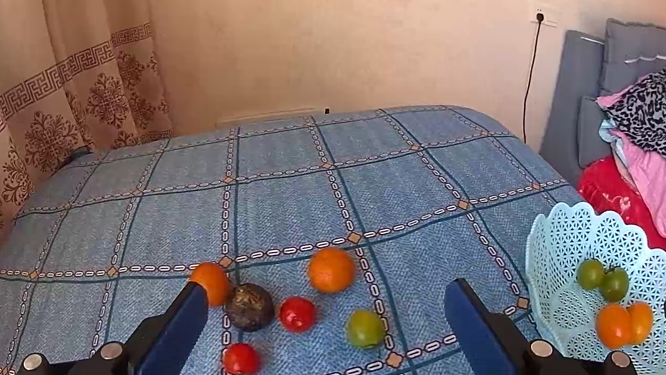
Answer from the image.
Width-wise, the green fruit @ (x=364, y=328) comes in at 28 mm.
The light blue lattice basket @ (x=571, y=235) is at a depth of 245 mm.
Along the camera's viewing axis, the green fruit @ (x=364, y=328) is 211 mm out.
